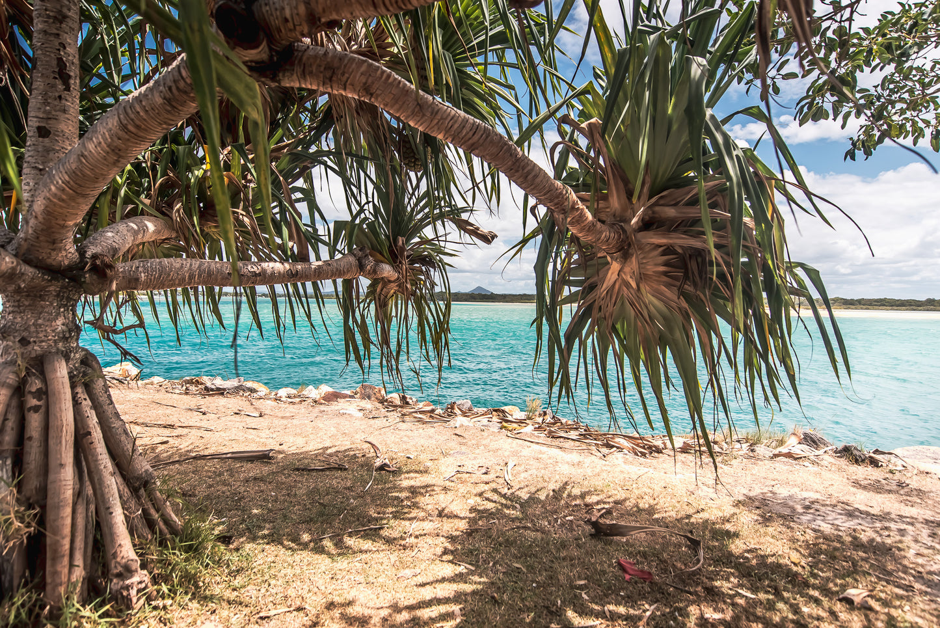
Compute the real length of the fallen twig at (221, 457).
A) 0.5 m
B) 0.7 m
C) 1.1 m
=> C
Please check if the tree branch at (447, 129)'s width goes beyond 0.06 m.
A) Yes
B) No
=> A
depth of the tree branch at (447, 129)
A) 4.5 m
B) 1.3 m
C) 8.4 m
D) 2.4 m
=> D
